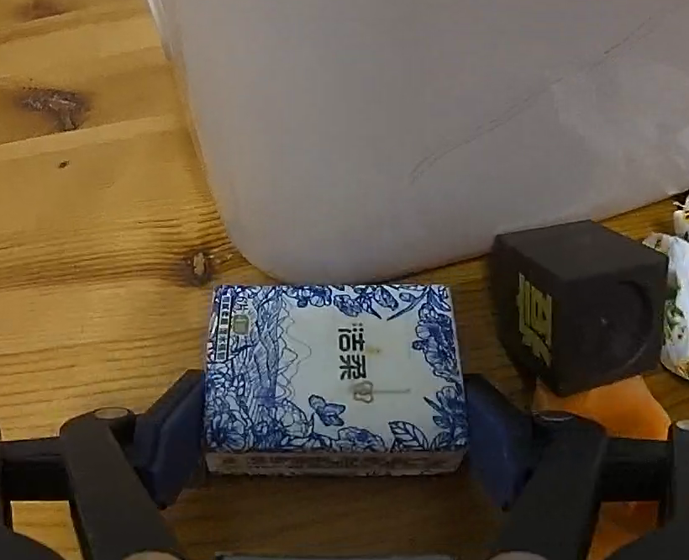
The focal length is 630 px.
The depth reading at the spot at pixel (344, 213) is 0.142 m.
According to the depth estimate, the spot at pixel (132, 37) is 0.257 m from the camera.
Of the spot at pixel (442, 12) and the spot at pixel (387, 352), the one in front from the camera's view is the spot at pixel (442, 12).
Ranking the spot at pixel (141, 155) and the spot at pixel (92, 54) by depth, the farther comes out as the spot at pixel (92, 54).
